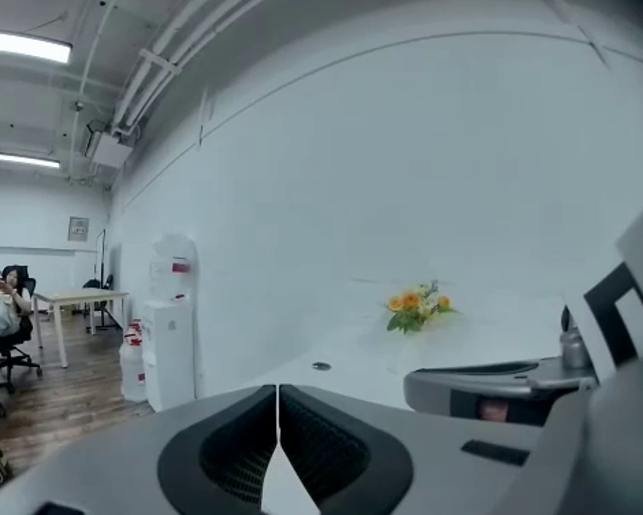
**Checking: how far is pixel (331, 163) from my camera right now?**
33.1 in

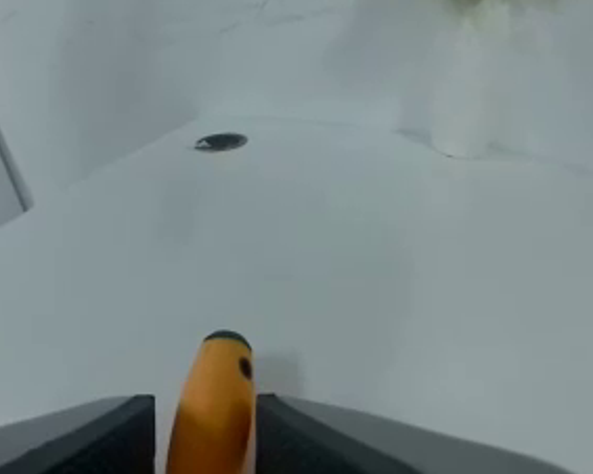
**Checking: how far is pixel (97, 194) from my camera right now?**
10.9 in

